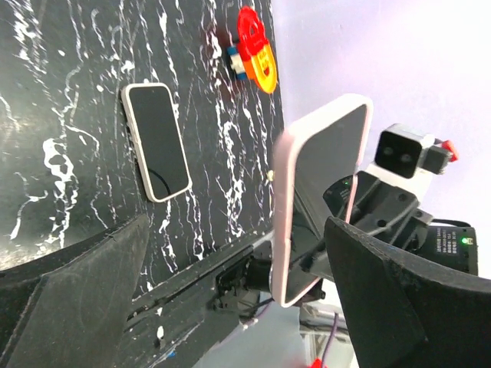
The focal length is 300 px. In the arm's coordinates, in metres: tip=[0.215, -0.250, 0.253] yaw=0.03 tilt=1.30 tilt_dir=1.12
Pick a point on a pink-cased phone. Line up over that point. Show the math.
Pink-cased phone: pixel (288, 145)
Going straight down, the gripper lands at: (16, 223)
Offset right in the image ~ 0.002 m
Offset up in the image ~ 0.037 m
Image right, in the arm's axes = (cos(yaw), sin(yaw)) = (cos(0.03), sin(0.03)) = (1.000, 0.030)
Image up, in the arm's axes = (-sin(yaw), cos(yaw)) = (-0.030, 1.000)
Move = offset right * image right + offset up * image up = 0.002 * (1.000, 0.030) + 0.037 * (-0.030, 1.000) = (0.001, 0.037) m
Goal = tip + move = (0.215, -0.250) + (0.001, 0.037) = (0.216, -0.213) m
Distance to move = sqrt(0.001**2 + 0.037**2) = 0.037 m
Lined up already (within 0.02 m)? 0.037 >= 0.02, so no
